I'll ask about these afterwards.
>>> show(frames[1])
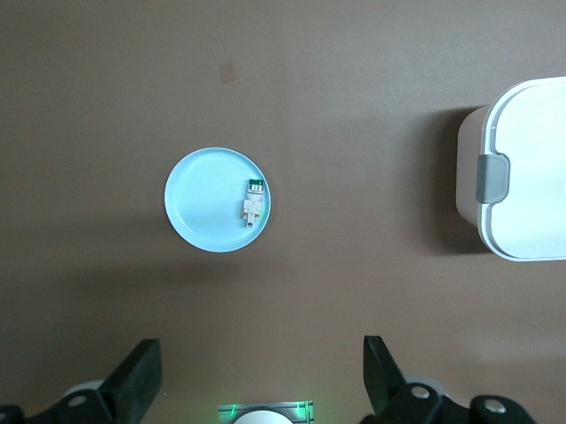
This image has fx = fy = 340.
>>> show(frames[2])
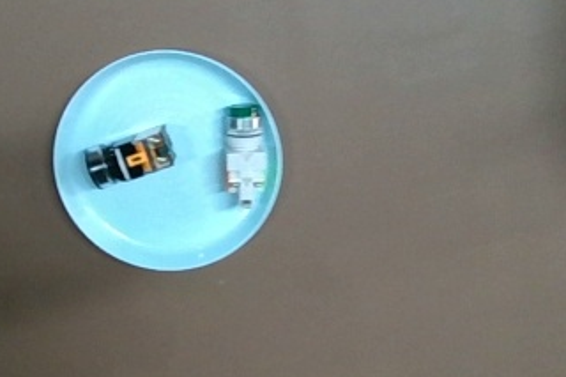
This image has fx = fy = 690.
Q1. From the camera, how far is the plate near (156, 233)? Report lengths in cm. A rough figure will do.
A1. 59

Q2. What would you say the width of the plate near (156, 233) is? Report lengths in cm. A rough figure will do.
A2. 19

